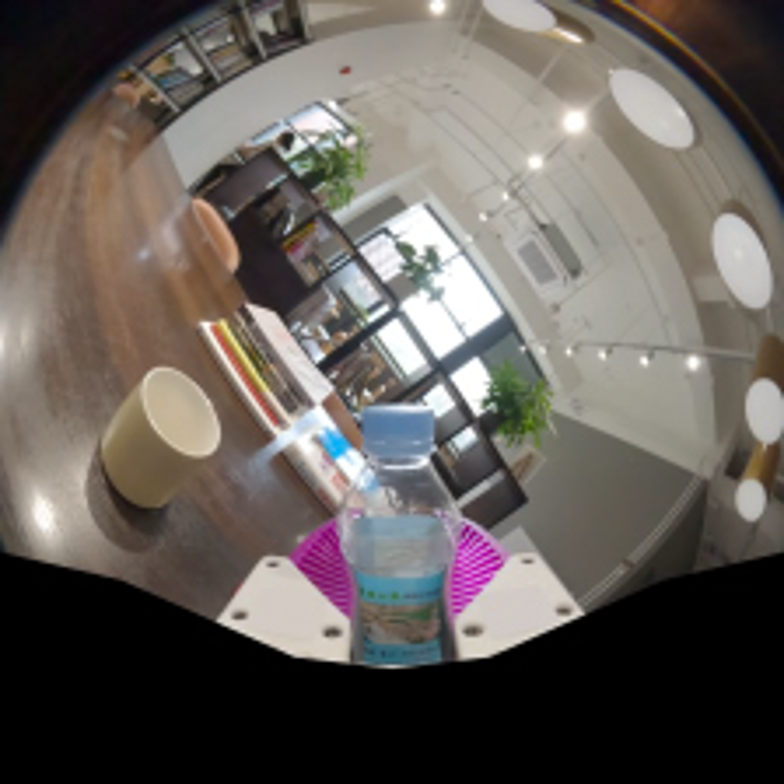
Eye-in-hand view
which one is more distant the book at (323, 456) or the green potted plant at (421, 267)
green potted plant

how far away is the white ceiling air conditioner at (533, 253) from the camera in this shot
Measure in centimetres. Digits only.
326.5

